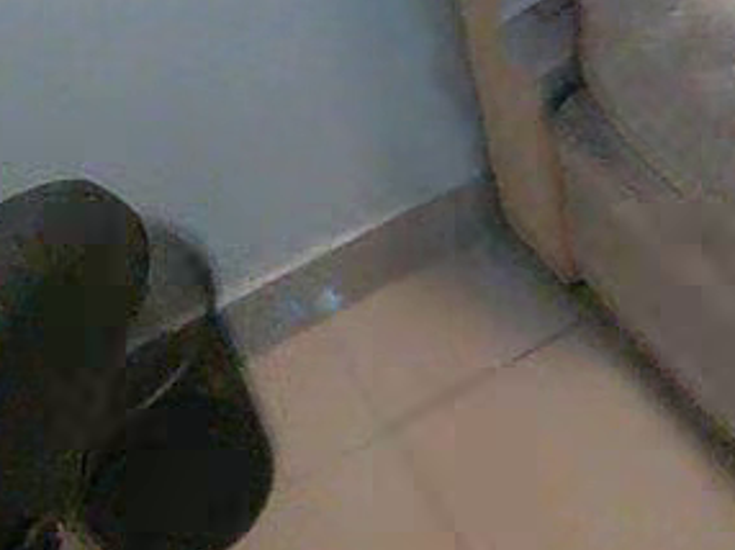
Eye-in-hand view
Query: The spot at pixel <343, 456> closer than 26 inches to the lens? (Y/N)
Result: N
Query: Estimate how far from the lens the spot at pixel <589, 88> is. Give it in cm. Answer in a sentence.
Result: Relative to the camera, the spot at pixel <589, 88> sits at a depth of 87.3 centimetres.
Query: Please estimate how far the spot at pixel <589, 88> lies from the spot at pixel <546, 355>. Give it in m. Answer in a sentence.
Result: The segment joining the spot at pixel <589, 88> and the spot at pixel <546, 355> has a length of 0.289 metres.
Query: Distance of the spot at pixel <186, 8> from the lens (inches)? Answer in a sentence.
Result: The depth of the spot at pixel <186, 8> is 34.5 inches.
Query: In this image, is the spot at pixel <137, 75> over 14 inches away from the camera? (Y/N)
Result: Y
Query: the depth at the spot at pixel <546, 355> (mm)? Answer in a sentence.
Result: From the viewpoint of this photo, the spot at pixel <546, 355> is 1039 millimetres away.
